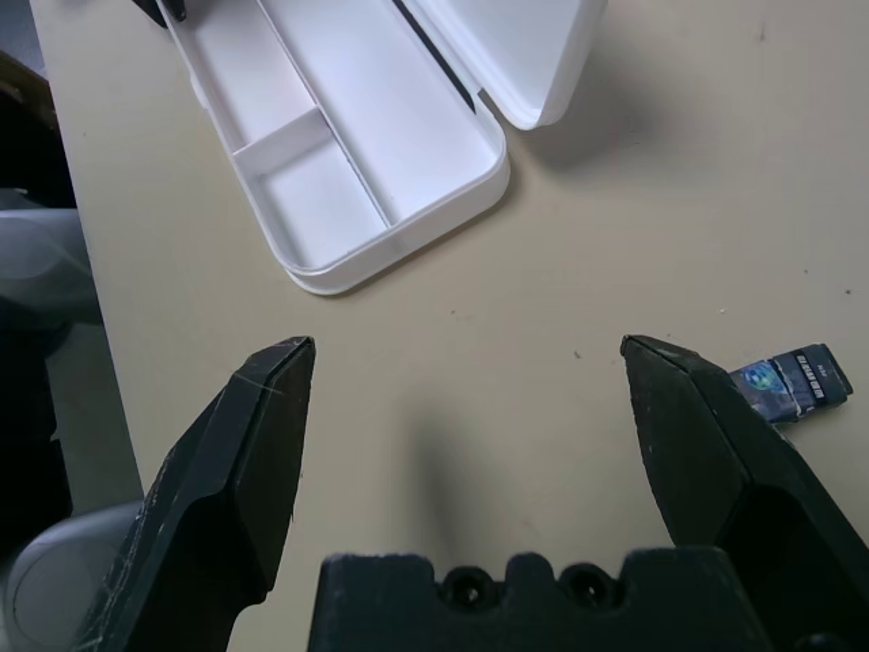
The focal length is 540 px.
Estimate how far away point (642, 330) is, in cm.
15.7
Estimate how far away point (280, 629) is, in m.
0.149
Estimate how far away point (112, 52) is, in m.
0.244
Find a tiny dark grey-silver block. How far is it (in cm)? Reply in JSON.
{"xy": [790, 382], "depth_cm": 13.6}
